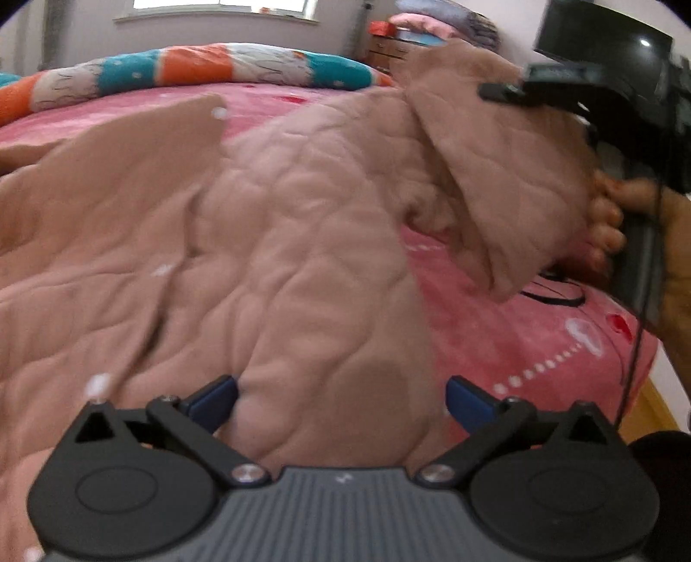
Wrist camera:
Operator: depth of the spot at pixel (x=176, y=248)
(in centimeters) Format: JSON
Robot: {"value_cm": 19.2}
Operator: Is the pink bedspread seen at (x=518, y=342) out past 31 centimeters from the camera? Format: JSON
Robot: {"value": false}
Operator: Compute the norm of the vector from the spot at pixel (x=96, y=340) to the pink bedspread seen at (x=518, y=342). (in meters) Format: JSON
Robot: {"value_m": 0.284}
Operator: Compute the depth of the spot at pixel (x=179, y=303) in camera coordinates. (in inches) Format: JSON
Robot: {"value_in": 6.6}
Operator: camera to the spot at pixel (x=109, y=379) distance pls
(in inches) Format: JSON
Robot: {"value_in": 4.7}
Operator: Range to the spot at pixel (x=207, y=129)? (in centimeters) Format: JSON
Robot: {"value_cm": 22.9}
